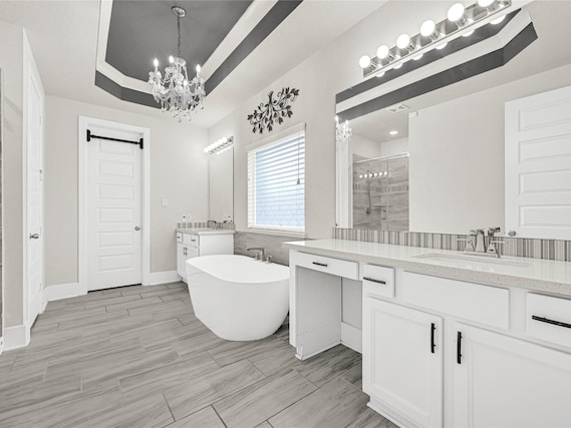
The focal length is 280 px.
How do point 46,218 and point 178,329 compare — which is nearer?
point 178,329

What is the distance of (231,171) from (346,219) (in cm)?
224

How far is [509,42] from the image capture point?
1.46m

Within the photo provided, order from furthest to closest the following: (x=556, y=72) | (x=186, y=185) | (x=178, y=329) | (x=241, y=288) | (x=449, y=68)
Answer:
(x=186, y=185) > (x=178, y=329) > (x=241, y=288) > (x=449, y=68) > (x=556, y=72)

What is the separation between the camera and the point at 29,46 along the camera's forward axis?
2.53 metres

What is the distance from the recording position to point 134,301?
3.47 m

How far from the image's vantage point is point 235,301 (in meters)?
2.24

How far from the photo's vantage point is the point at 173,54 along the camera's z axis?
304 cm

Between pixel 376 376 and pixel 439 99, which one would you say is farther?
pixel 439 99

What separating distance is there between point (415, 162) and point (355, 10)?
4.02 feet

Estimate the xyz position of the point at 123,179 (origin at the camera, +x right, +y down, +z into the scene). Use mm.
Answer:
(-2334, -493, 4121)

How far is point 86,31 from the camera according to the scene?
2386mm

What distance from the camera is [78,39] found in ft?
8.13

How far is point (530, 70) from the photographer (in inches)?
53.8

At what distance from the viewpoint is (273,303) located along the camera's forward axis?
229 cm

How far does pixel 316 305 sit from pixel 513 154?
5.08 feet

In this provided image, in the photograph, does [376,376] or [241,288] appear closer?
[376,376]

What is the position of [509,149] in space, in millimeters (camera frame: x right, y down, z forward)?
(1134, -325, 1422)

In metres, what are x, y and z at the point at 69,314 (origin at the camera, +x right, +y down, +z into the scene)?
(-2.30, 1.07, 3.04)

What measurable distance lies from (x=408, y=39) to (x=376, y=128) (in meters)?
0.58

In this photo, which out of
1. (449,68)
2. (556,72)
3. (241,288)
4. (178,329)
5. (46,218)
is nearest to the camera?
(556,72)

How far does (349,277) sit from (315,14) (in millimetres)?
1908

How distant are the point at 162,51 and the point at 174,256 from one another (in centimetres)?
281
